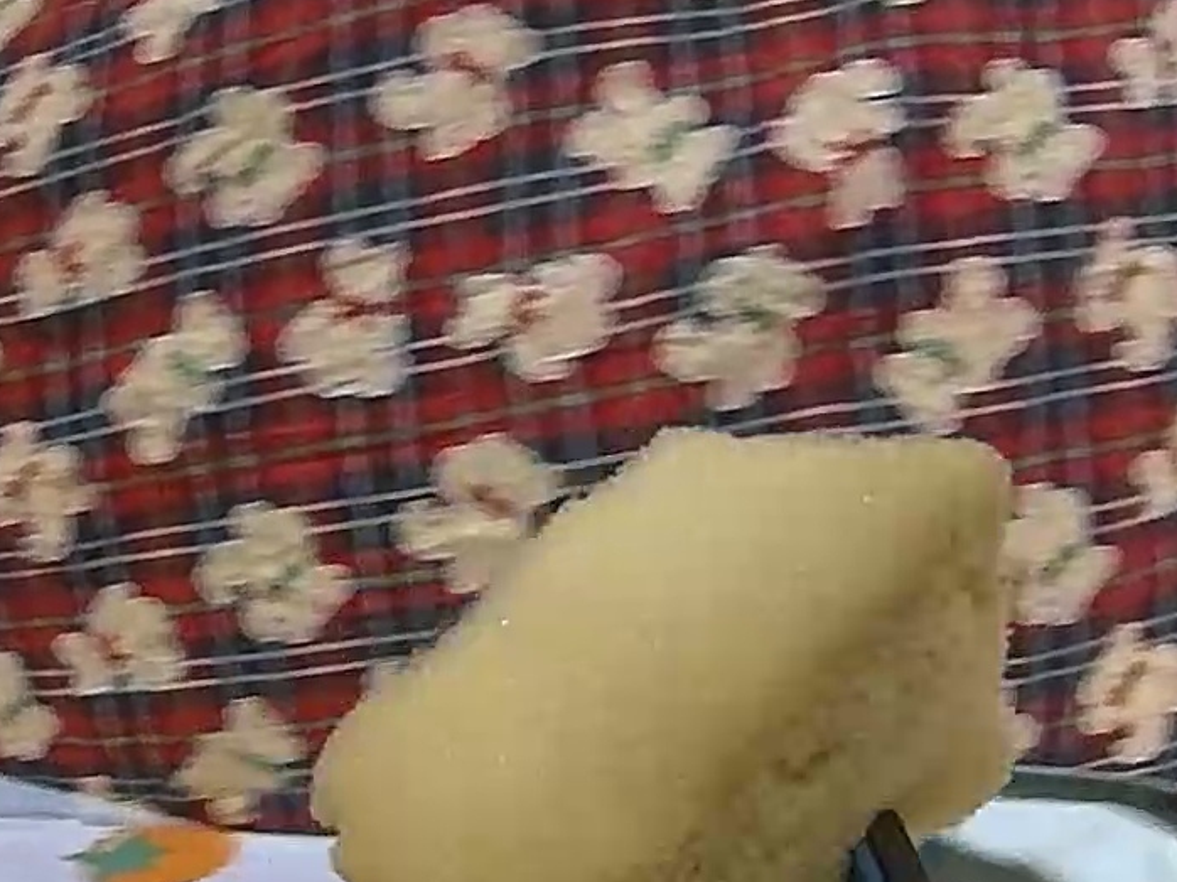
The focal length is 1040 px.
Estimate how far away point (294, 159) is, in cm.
45.9
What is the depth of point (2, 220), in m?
0.465
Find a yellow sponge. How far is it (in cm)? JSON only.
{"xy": [601, 810], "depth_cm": 8.9}
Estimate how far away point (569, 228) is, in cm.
46.7
